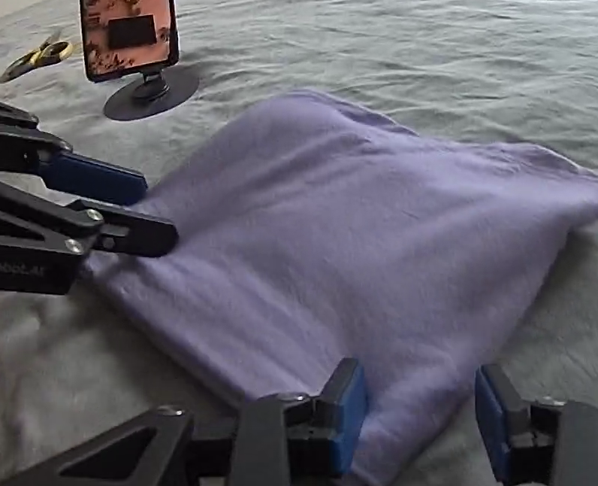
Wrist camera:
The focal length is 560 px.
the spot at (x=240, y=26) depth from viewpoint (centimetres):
58
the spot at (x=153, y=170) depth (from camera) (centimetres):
34
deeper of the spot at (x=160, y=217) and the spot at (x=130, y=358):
spot at (x=160, y=217)
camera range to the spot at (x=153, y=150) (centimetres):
36
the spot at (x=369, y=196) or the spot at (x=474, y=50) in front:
spot at (x=369, y=196)
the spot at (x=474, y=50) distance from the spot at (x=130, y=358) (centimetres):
37
